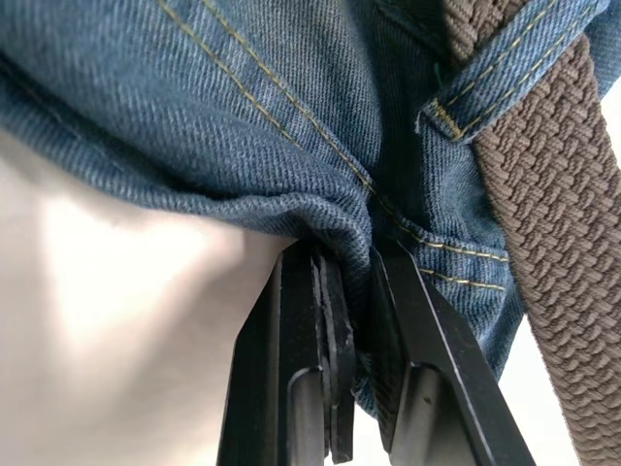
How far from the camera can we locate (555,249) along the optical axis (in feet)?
0.283

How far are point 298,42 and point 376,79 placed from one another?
0.021 metres

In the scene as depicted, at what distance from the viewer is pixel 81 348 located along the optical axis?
0.079m

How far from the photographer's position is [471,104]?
7.6cm

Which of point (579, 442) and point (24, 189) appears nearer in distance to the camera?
point (24, 189)

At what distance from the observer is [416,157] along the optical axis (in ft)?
0.284

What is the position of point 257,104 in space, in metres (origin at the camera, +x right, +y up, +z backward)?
(-0.011, 0.026, -0.081)

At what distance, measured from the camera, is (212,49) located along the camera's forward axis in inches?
2.89

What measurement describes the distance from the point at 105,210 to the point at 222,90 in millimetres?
34

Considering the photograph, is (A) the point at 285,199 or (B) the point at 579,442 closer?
(A) the point at 285,199

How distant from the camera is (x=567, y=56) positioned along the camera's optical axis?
0.076m

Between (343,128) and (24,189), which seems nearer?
(24,189)

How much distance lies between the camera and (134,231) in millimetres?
79

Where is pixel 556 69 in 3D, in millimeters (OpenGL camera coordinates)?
(50, 32, -76)

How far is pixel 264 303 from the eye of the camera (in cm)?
6.6

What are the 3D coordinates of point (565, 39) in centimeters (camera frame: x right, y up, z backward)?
(4.9, 3.6, -7.2)

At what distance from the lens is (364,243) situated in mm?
76

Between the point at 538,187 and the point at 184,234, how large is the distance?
79mm

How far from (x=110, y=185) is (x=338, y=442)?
0.062 metres

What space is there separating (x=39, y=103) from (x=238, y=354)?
5.2cm
